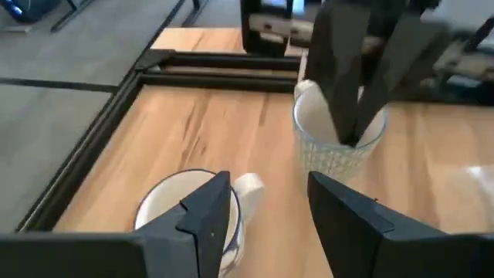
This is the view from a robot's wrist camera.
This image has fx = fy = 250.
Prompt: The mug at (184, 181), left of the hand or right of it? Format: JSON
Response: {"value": "left"}

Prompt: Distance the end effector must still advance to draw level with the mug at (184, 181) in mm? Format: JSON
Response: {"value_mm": 110}

